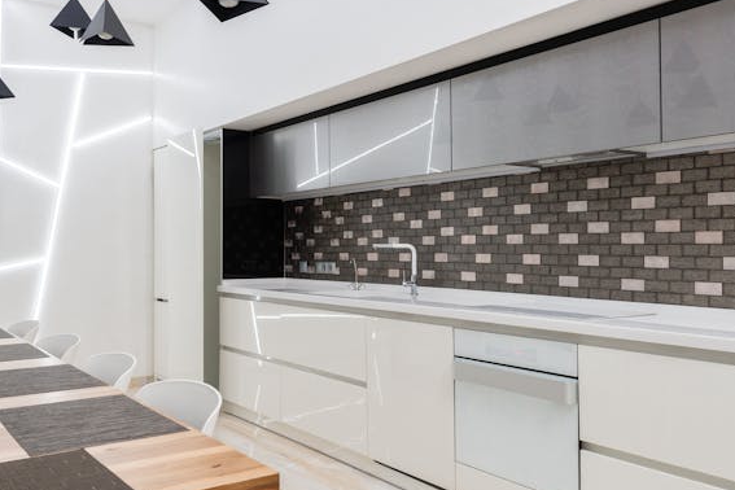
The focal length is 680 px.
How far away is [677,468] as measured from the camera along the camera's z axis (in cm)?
225

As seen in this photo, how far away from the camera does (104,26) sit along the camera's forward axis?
2712 mm

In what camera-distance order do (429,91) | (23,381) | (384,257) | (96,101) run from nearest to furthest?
(23,381) < (429,91) < (384,257) < (96,101)

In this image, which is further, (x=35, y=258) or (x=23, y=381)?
(x=35, y=258)

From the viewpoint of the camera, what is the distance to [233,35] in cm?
454

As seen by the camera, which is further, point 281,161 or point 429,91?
point 281,161

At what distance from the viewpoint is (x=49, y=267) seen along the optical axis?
5.05 metres

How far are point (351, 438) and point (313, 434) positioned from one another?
368 mm

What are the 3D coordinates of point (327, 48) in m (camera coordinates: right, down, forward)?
(-0.23, -1.06, 3.68)

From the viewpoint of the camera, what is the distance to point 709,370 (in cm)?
218

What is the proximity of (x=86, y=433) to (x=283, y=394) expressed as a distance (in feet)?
8.60

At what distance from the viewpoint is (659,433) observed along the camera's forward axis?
2.29 metres

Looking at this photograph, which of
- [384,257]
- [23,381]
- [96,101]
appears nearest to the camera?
[23,381]

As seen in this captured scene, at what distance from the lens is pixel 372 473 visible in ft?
11.3

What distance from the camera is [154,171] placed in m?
5.52

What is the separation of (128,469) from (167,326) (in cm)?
412

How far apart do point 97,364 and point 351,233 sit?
2247 millimetres

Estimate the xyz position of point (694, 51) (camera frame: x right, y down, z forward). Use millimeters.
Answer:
(1098, -659, 2483)

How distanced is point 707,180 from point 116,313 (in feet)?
14.1

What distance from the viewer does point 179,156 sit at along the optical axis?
5.04 metres

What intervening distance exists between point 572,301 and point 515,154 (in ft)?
2.36

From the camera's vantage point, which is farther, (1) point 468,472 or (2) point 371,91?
(2) point 371,91

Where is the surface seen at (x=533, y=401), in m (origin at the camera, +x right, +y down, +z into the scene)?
(0.62, 0.60, 2.66)
